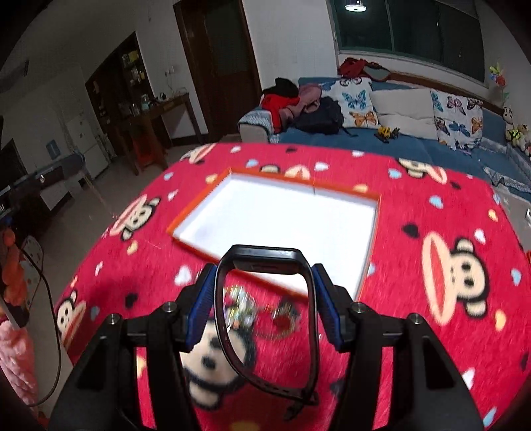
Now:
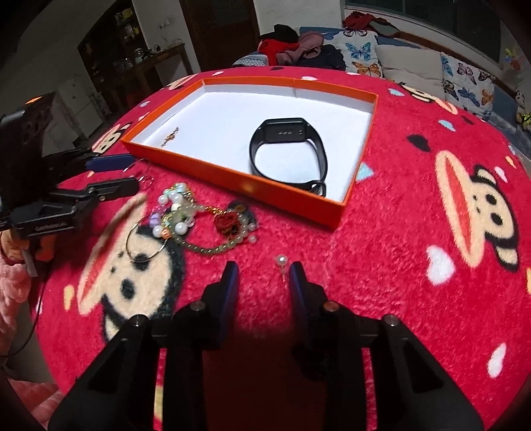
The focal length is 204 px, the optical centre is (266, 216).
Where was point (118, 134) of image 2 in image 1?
[149, 210]
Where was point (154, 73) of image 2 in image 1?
[160, 122]
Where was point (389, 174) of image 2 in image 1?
[387, 267]
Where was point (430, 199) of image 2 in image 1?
[415, 281]
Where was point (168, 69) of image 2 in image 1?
[173, 118]
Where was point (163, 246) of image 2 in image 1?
[235, 332]
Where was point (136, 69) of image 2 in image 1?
[143, 117]
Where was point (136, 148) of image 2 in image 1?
[186, 244]
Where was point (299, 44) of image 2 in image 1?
[299, 98]
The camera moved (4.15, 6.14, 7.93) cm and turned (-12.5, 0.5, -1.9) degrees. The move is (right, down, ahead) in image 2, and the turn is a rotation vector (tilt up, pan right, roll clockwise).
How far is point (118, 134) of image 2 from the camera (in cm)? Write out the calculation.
Match in image 1: (149, 210)
Lens distortion: too large to triangulate
Estimated depth ≈ 32.6 cm
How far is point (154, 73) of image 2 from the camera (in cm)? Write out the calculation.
Match in image 1: (160, 122)
Lens distortion: too large to triangulate
Estimated depth ≈ 208.5 cm
